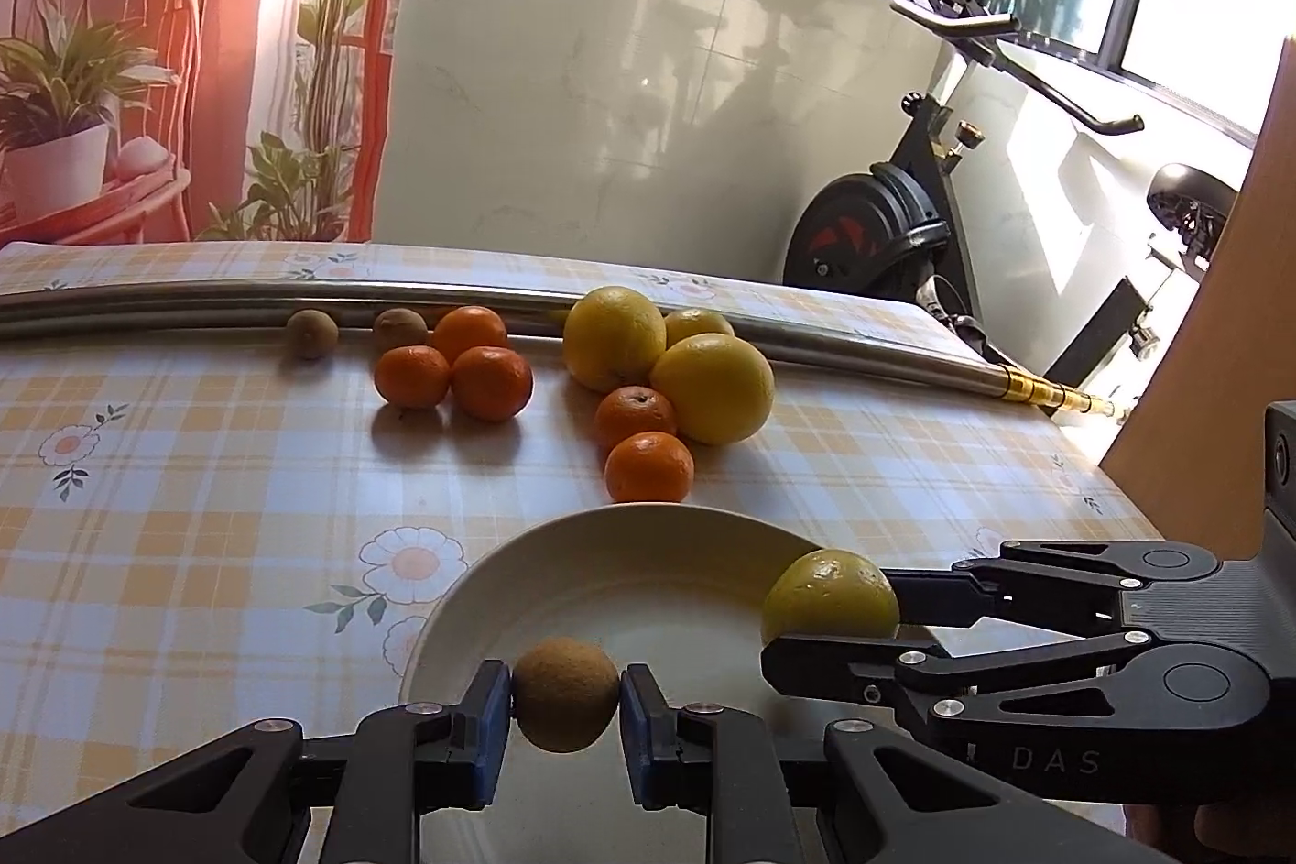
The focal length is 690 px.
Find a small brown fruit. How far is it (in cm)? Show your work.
Pixel: (565, 683)
Edge pixels: (565, 638), (565, 752)
Apparent size = 752 - 638 = 114 px
True size ≈ 2.6 cm
Distance = focal length * true size / apparent size = 690 * 2.6 / 114 = 15.7 cm
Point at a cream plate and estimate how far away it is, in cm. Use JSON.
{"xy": [662, 585], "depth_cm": 25.2}
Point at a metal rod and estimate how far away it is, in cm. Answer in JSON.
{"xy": [163, 303], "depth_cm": 32.0}
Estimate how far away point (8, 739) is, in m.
0.153
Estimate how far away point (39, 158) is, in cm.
46.5
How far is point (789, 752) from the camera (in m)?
0.094
